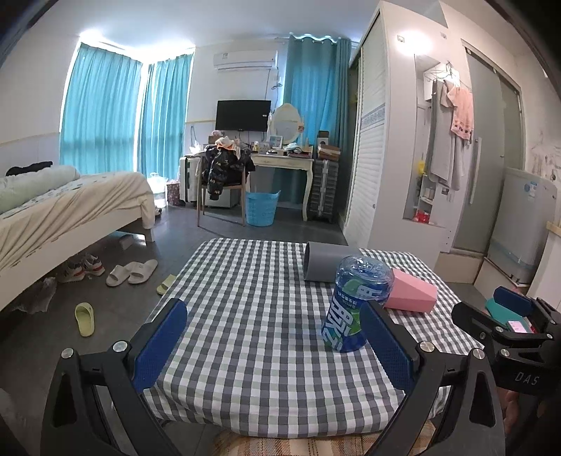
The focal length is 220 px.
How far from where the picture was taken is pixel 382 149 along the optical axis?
113.2 cm

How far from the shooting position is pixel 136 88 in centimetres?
231.9

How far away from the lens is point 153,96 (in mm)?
2606

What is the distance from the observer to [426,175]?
1.08 m

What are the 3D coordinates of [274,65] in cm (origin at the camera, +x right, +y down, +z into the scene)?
(2.0, -230.2, 215.8)

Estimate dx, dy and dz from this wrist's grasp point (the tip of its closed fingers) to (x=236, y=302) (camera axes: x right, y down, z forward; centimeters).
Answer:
(-5.4, 6.0, 18.9)

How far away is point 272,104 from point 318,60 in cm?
91.4

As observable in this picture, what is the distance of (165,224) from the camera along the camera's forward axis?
2045mm

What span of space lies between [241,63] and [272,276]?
3.04 m

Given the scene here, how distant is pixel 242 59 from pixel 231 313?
314.2cm

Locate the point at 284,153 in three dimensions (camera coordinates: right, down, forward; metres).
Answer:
(0.133, -1.000, 2.329)

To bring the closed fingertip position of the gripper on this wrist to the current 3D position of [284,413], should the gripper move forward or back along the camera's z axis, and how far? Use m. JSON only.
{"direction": "forward", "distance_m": 0.030}

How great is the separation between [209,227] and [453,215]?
2115mm

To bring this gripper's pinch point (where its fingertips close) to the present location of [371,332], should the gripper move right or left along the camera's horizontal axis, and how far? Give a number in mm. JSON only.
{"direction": "right", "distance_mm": 50}

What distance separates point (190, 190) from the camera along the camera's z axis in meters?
2.62

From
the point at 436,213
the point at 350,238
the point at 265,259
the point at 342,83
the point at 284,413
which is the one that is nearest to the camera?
the point at 284,413

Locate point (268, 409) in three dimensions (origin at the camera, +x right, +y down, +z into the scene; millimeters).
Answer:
(-4, 165, 164)

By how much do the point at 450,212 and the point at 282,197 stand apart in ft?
6.76

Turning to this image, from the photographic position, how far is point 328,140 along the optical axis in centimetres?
244.7

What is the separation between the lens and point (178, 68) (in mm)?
2381

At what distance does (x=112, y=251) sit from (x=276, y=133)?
2236 millimetres

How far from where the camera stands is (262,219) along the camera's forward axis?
2162 millimetres

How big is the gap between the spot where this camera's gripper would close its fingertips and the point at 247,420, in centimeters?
14.0

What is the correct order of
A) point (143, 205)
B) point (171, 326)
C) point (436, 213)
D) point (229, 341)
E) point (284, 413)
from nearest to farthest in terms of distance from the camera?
point (171, 326) → point (284, 413) → point (229, 341) → point (436, 213) → point (143, 205)

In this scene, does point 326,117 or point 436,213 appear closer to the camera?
point 436,213

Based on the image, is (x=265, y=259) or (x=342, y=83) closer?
(x=265, y=259)

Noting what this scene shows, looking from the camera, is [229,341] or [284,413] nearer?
[284,413]
